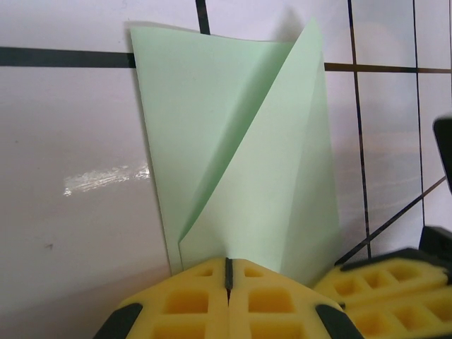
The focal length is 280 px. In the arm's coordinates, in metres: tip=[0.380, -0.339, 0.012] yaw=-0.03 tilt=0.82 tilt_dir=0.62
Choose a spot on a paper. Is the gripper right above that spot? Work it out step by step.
Paper: pixel (236, 111)
Where the gripper would land: (221, 269)
Offset right in the image ≈ 0.005 m
Offset up in the image ≈ 0.055 m
Image right, in the arm's axes = (cos(yaw), sin(yaw)) = (cos(-0.03), sin(-0.03)) = (1.000, -0.030)
Image up, in the arm's axes = (-sin(yaw), cos(yaw)) = (0.030, 1.000)
Move = offset right × image right + offset up × image up = 0.005 × (1.000, -0.030) + 0.055 × (0.030, 1.000) = (0.007, 0.055) m
Target = tip + move = (0.380, -0.339) + (0.007, 0.055) = (0.387, -0.284) m
Length of the move = √(0.007² + 0.055²) = 0.055 m
Lined up (within 0.02 m)? 0.055 ≥ 0.02, so no
